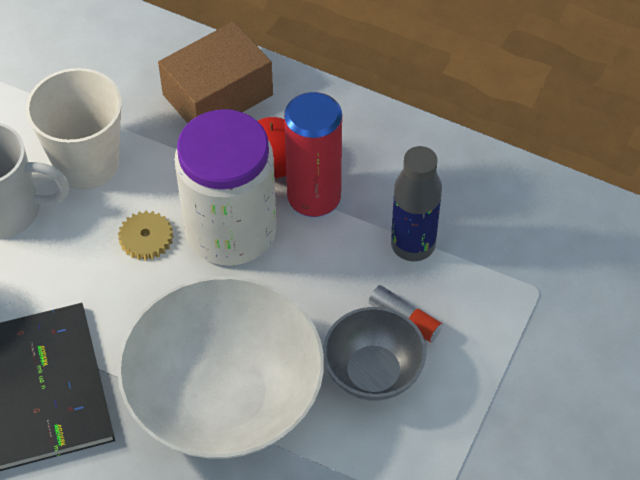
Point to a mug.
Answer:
[22, 185]

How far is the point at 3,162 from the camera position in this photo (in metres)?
1.43

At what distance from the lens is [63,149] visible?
1375 millimetres

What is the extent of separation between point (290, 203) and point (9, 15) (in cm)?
40.1

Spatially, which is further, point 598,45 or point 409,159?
point 598,45

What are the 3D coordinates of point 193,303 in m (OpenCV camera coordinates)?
(-0.115, 0.058, 1.329)

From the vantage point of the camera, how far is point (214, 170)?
128.8cm

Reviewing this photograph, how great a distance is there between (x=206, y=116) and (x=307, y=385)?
260 mm

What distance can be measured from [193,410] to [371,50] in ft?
5.09

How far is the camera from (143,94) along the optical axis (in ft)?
4.97

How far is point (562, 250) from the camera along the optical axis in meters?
1.41

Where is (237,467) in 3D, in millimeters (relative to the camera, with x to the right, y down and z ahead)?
(-72, 200, 1279)

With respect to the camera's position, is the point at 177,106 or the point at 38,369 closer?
the point at 38,369

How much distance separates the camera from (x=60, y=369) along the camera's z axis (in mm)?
1320

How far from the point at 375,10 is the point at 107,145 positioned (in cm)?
149.4

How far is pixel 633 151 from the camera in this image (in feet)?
8.60

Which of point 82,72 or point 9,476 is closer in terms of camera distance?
point 9,476

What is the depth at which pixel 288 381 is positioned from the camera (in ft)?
4.30

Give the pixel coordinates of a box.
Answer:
[216, 74]
